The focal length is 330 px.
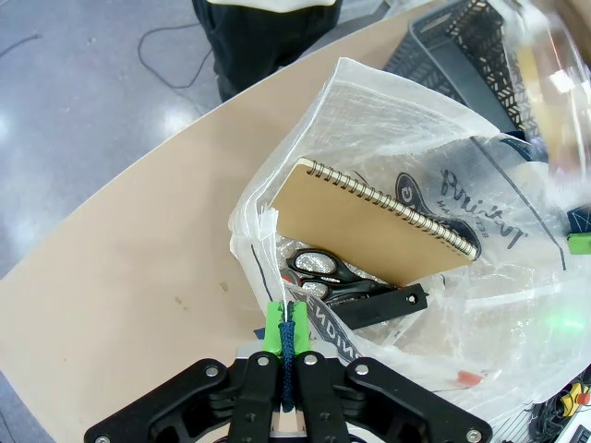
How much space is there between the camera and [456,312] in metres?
0.35

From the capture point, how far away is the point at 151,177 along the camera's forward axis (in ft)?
1.26

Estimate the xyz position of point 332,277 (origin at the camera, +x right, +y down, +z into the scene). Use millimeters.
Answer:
(38, 52, 336)

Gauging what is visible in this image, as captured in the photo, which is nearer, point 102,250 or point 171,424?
point 171,424

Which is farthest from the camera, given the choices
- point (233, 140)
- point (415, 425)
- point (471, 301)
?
point (233, 140)

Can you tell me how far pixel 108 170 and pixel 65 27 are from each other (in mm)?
857

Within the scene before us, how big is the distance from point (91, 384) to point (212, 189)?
12.13 inches

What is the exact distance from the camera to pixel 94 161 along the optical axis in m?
1.17

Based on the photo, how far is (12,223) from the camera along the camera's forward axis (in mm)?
1084

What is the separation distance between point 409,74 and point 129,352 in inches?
19.69

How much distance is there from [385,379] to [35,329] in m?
0.46

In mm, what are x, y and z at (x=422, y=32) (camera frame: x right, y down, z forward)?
(186, -283, 410)

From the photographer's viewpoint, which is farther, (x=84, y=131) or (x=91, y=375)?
(x=84, y=131)

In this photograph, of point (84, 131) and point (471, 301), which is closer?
point (471, 301)

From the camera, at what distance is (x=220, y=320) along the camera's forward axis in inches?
15.30

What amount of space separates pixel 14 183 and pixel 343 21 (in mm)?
1673

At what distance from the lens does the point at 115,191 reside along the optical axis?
37.5 centimetres

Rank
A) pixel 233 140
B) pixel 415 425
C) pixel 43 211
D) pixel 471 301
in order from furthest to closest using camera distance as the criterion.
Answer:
1. pixel 43 211
2. pixel 233 140
3. pixel 471 301
4. pixel 415 425

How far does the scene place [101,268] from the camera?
365 mm

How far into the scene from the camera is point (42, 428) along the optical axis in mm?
1040

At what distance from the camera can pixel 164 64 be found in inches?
48.78

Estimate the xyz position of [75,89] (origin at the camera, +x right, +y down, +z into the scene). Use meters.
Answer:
(-0.968, -0.597, 1.162)

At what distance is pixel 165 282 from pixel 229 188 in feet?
0.46
